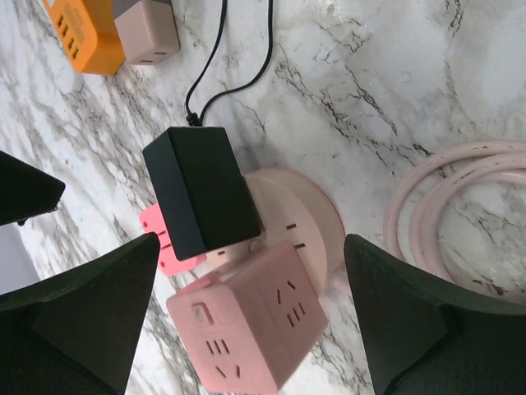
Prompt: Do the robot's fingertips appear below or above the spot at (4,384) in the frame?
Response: The robot's fingertips appear above the spot at (4,384) in the frame.

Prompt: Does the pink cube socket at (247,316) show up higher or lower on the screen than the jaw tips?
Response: The pink cube socket at (247,316) is lower in the camera image.

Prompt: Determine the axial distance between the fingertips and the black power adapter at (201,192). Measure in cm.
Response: Roughly 3.5 cm ahead of the tips.

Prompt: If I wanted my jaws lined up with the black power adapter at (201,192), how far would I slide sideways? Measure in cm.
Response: Looks like 2.8 cm left.

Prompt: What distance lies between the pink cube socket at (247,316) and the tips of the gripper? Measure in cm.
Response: Roughly 3.6 cm.

